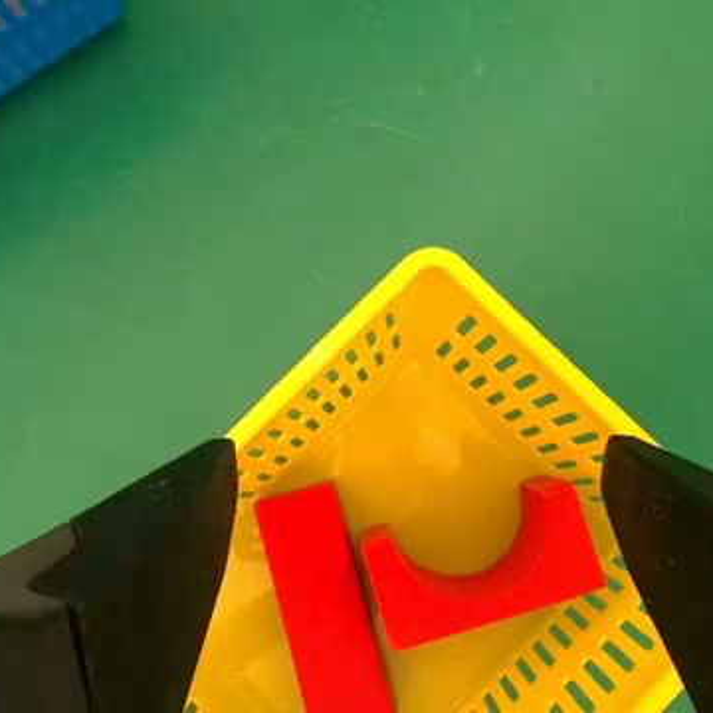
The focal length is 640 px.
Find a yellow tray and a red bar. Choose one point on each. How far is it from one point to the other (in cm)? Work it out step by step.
Yellow tray: at (430, 407), depth ≈ 20.4 cm
Red bar: at (343, 682), depth ≈ 18.4 cm
Offset in the image plane ≈ 8.3 cm
Depth offset = 20.4 − 18.4 = 2.0 cm
Distance = √(offset in the image plane² + depth offset²) = √(8.3² + 2.0²) = 8.5 cm
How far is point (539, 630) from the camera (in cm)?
19.4
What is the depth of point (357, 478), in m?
0.202
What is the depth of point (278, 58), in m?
0.220
